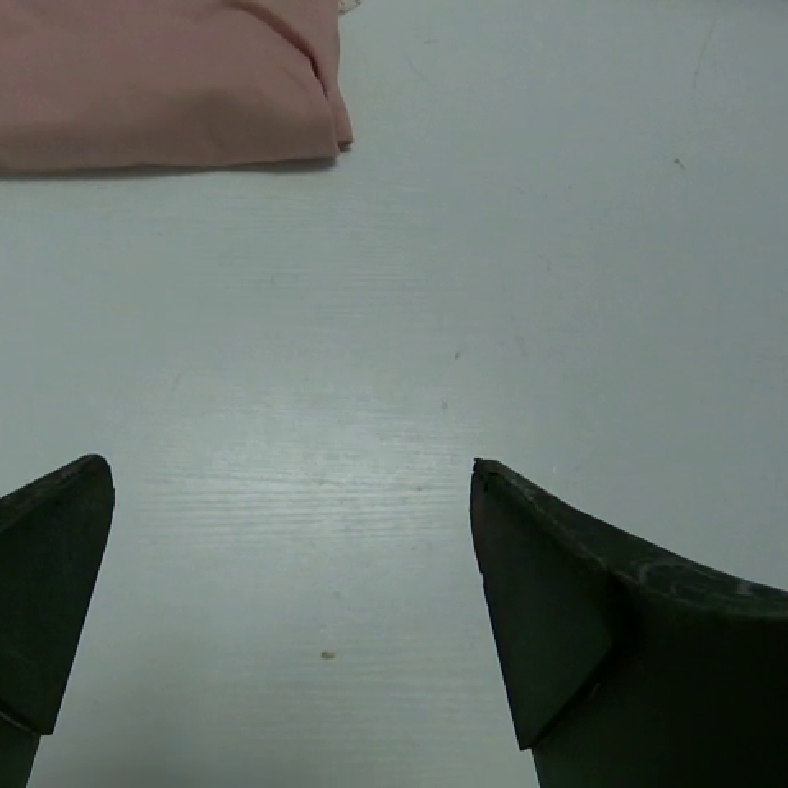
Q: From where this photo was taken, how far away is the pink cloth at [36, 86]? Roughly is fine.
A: 0.37 m
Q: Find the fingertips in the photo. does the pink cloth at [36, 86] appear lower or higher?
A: higher
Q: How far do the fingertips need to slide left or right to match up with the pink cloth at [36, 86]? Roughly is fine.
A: 0.15 m left
